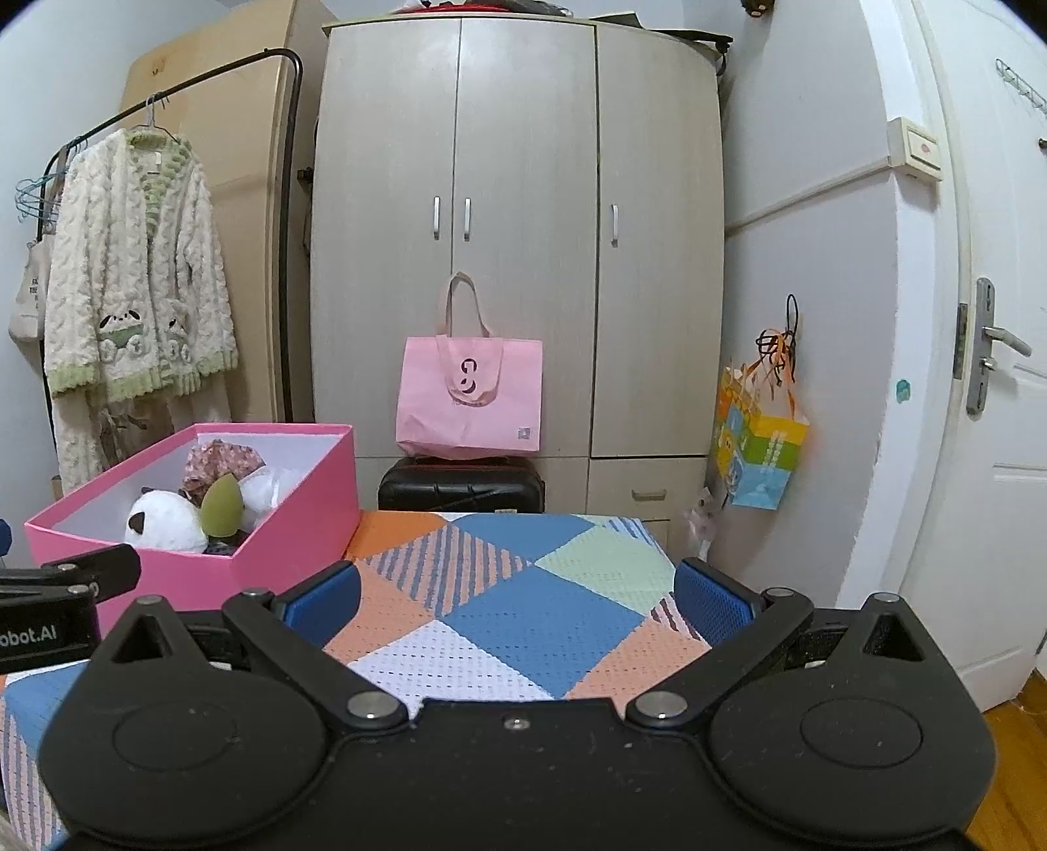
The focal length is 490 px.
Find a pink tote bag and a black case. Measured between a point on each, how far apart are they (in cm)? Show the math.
Pink tote bag: at (470, 394), depth ≈ 106.1 cm
Black case: at (416, 483), depth ≈ 102.3 cm
Gap across the image ≈ 22.3 cm
Depth gap = 106.1 − 102.3 = 3.8 cm
Total distance = √(gap across the image² + depth gap²) = √(22.3² + 3.8²) = 22.6 cm
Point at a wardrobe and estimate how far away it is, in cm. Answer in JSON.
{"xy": [547, 158], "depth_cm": 102.4}
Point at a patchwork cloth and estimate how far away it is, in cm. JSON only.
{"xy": [474, 607], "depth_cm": 38.4}
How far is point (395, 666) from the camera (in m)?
0.308
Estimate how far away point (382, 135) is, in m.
0.976
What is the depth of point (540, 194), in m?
1.050
